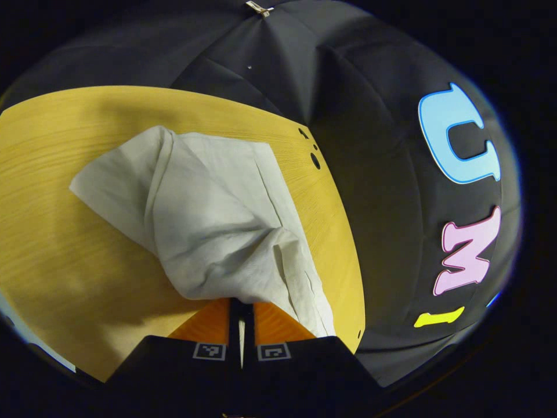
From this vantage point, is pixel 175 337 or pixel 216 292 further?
pixel 216 292

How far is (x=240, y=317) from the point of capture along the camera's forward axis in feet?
0.29

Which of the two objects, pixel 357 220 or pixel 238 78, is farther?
pixel 357 220

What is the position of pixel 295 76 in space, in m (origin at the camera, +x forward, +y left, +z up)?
(0.436, -0.078, 0.460)

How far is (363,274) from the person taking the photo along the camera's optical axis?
2.337 feet

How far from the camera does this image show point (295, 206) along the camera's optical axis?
287 mm

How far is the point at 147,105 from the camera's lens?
0.381ft

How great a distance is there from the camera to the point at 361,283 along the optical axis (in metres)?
0.71

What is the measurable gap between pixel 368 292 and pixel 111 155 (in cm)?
97.2

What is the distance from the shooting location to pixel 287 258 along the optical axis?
0.630 feet

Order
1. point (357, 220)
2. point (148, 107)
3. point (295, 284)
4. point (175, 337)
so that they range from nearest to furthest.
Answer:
point (175, 337) < point (148, 107) < point (295, 284) < point (357, 220)

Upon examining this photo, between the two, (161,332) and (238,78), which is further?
(238,78)

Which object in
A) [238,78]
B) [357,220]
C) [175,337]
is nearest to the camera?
[175,337]

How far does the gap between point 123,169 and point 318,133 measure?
1.992 feet

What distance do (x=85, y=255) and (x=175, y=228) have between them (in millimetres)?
66

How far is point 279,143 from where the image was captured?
0.33 meters

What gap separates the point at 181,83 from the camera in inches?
13.70

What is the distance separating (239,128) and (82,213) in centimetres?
22.6

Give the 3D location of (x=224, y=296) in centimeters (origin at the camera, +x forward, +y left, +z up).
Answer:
(10.6, 3.3, -6.6)

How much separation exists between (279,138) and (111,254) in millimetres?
340

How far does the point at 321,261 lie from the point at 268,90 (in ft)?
1.87

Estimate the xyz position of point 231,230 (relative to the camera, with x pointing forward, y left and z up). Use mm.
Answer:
(140, 36, -19)

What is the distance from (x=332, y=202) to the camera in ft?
1.73
